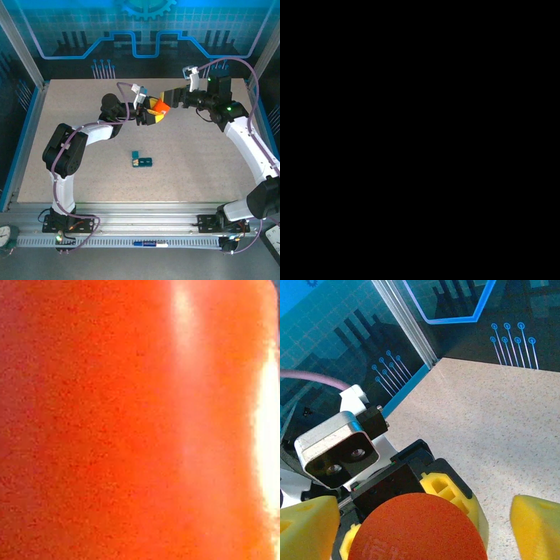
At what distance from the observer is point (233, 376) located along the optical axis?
0.196ft

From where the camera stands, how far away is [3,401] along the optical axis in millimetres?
52

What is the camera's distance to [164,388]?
0.054 m

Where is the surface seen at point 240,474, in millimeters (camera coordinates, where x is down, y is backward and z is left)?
(6, -60, -10)

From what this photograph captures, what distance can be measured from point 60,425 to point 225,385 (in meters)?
0.018

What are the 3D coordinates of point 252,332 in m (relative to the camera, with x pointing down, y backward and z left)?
(-0.010, -0.062, -0.012)

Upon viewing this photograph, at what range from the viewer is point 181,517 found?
56mm

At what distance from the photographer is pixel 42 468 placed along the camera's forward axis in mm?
52

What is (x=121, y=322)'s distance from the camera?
0.172ft

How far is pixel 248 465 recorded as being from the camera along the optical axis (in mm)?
62

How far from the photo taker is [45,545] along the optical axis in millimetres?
53

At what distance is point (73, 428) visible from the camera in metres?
0.052

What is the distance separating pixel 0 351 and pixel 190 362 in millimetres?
19

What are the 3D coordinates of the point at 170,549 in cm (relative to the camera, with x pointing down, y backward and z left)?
(1.2, -5.5, -0.3)
